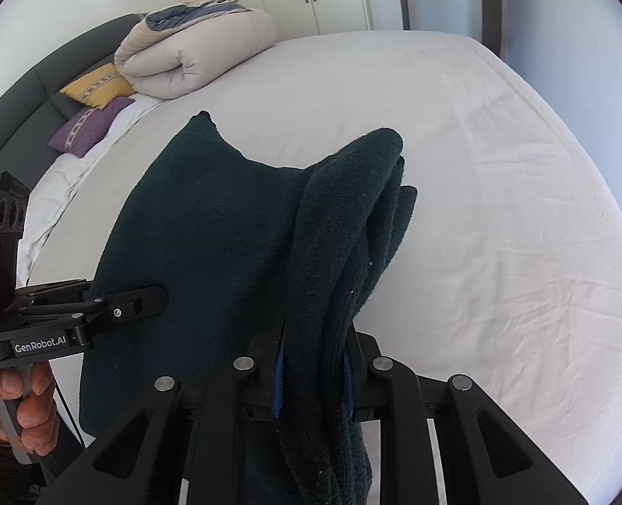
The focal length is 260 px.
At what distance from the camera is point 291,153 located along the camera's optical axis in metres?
0.476

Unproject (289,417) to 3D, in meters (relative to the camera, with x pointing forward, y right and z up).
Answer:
(0.085, -0.008, -0.061)

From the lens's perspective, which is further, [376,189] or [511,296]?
[511,296]

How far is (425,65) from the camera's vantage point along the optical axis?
62.4 centimetres

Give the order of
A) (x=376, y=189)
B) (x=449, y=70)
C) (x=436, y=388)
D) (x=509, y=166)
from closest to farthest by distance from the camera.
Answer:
(x=436, y=388)
(x=376, y=189)
(x=509, y=166)
(x=449, y=70)

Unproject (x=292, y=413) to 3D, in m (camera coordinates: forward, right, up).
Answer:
(0.085, -0.007, -0.060)

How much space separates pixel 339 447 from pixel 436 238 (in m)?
0.280

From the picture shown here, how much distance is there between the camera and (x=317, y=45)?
3.130 ft

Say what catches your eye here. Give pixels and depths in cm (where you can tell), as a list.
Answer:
- yellow pillow (94, 86)
- purple pillow (86, 128)
- bed (489, 226): 29.0 cm
- garment (218, 235)
- rolled beige duvet (191, 52): 79.4 cm

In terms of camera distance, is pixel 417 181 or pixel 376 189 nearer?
pixel 376 189

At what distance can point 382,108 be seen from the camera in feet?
1.661

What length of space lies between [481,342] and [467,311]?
0.039 meters

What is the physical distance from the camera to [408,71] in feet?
1.991

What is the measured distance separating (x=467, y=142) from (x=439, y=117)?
0.104m

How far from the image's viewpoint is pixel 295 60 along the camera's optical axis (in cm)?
86.0

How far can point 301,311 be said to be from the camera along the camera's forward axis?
0.092 m

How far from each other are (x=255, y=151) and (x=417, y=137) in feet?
1.043

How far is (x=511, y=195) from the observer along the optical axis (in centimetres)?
30.2
